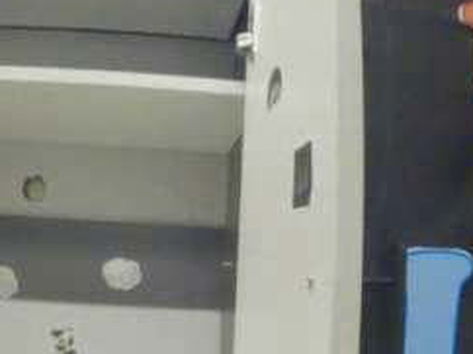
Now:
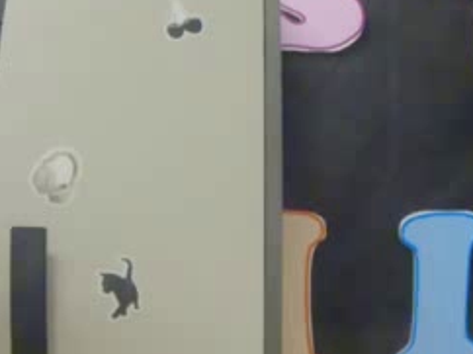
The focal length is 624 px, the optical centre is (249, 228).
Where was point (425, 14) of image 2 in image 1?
[421, 45]
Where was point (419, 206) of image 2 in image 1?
[409, 242]
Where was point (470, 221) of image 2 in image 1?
[460, 260]
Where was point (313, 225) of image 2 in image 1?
hidden
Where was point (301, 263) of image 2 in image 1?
hidden
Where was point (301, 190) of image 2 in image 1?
hidden
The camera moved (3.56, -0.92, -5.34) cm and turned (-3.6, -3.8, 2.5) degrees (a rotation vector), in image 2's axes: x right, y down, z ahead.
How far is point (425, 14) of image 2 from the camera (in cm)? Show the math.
Match in image 1: (421, 45)
Lens distortion: too large to triangulate
Estimated depth ~ 104.4 cm
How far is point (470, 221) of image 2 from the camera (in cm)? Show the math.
Match in image 1: (460, 260)
Lens distortion: too large to triangulate
Estimated depth ~ 104.5 cm
